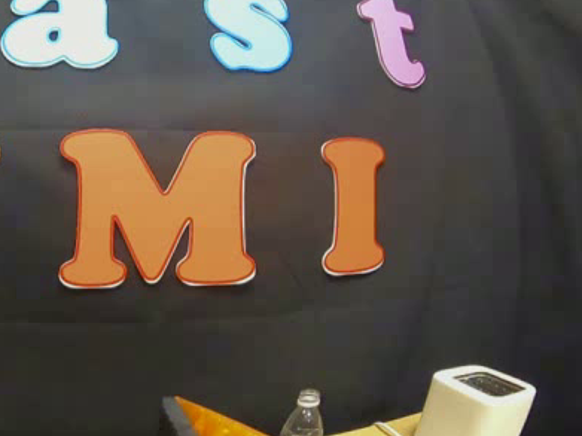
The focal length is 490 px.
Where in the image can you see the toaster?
[472, 415]

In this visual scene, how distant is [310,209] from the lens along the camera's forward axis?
3.076 ft

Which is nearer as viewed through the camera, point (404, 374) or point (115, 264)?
point (115, 264)

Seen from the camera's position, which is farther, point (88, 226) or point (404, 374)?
point (404, 374)

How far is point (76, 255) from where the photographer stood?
2.487ft

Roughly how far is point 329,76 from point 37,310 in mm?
790

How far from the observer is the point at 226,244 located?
86.6 centimetres

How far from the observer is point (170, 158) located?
0.84 meters

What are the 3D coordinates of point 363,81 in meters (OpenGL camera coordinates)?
(0.187, 0.327, -1.037)

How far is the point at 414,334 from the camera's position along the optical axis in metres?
1.04

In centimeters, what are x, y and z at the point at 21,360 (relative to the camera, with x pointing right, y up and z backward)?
(-44.7, -30.0, -70.9)

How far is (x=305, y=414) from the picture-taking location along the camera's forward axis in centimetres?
64.4

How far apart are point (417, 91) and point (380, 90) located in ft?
0.39

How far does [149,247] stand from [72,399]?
1.153 feet

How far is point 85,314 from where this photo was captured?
764 mm

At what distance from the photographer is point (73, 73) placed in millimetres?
792

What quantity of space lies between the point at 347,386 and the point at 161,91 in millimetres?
766
